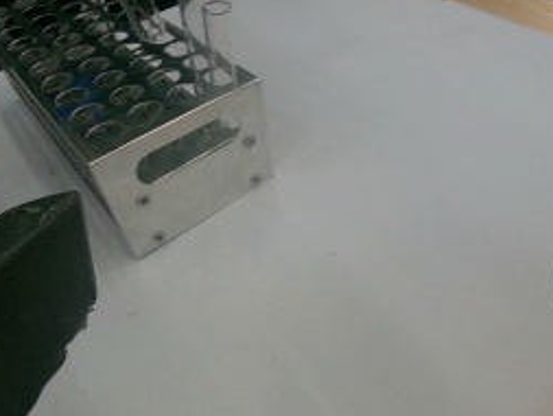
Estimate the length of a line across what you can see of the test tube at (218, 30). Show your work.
Actual size ≈ 4.3 cm
Edges: (217, 0), (221, 86)
Apparent size = √((221 - 217)² + (86 - 0)²) = 86 px
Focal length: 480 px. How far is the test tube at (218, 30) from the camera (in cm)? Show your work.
Depth = focal length · actual size / apparent size = 480 · 4.3 / 86 = 24.0 cm
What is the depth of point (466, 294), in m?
0.24
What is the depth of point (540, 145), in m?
0.31
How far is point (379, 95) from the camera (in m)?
0.36
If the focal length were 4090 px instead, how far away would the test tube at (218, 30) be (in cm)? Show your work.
Depth = focal length · actual size / apparent size = 4090 · 4.3 / 86 = 204.5 cm
